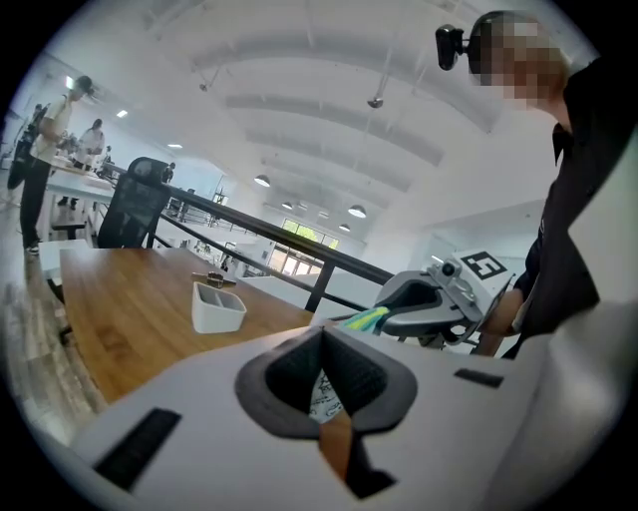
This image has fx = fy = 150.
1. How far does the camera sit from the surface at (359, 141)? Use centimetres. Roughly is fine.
About 300 centimetres.
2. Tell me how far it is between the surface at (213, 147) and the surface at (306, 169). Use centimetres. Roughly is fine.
About 293 centimetres.
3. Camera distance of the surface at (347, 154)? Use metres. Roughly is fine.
About 3.58 metres.
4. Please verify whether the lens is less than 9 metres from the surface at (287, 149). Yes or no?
Yes.
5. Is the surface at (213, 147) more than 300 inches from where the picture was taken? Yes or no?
No.
